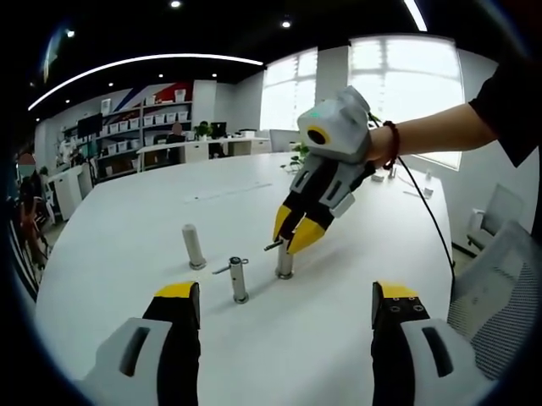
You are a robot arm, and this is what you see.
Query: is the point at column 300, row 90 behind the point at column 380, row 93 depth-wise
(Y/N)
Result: Y
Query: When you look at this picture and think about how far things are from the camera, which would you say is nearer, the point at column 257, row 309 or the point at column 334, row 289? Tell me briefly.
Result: The point at column 257, row 309 is nearer.
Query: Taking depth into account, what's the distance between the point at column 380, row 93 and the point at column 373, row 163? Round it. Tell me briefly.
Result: approx 9 feet
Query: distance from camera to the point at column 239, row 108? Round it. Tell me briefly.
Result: Close to 16 feet.
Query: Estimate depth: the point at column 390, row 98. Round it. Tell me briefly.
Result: Maybe 6 feet.
